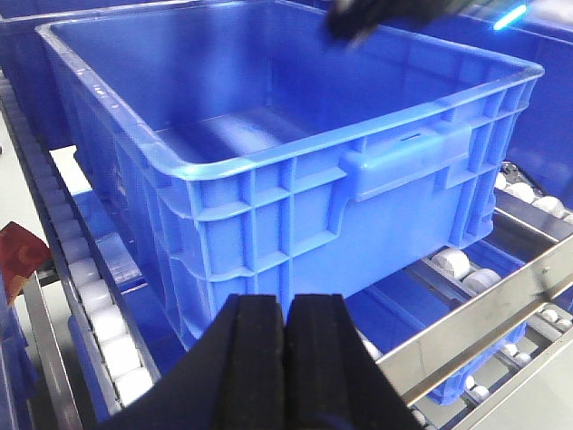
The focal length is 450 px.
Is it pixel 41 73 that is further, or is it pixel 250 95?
pixel 250 95

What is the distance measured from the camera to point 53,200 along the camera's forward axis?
0.501 meters

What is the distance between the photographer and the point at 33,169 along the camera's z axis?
54.6 cm

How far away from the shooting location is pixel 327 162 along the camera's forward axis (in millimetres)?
273

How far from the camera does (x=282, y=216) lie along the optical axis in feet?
0.897

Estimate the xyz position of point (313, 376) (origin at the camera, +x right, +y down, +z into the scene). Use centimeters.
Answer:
(0.5, 2.8, 8.1)

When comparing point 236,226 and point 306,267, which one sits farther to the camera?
point 306,267

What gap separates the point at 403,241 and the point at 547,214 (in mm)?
225

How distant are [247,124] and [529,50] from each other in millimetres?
365

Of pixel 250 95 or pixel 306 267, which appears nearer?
pixel 306 267

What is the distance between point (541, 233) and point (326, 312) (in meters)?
0.459

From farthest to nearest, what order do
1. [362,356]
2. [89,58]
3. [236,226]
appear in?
[89,58], [236,226], [362,356]

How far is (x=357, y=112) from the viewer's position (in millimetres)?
549

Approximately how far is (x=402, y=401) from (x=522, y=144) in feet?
1.902

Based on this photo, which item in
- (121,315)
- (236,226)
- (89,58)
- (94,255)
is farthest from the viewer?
(89,58)

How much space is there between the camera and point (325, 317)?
10.1 centimetres

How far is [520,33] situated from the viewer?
1.681ft

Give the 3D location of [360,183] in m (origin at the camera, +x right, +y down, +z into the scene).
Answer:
(0.046, -0.019, 0.278)

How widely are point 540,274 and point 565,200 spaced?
18.5 centimetres

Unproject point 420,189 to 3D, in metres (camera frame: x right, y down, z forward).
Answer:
(0.105, -0.020, 0.354)

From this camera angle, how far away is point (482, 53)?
40.3 centimetres

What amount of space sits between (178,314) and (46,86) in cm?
39.4

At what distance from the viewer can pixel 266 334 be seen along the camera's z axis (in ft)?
0.308
